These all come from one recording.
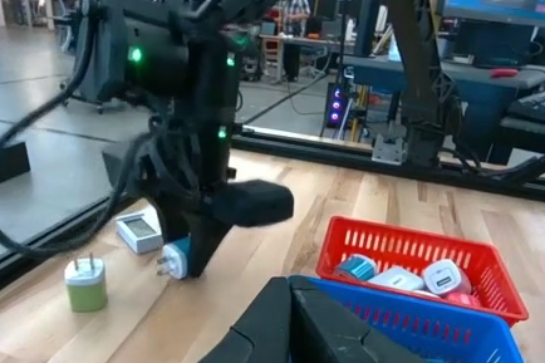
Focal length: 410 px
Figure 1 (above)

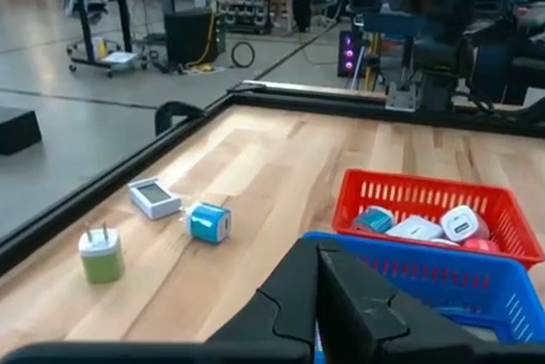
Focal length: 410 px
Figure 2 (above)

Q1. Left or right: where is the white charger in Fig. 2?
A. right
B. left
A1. A

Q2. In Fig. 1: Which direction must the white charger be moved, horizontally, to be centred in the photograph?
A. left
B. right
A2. A

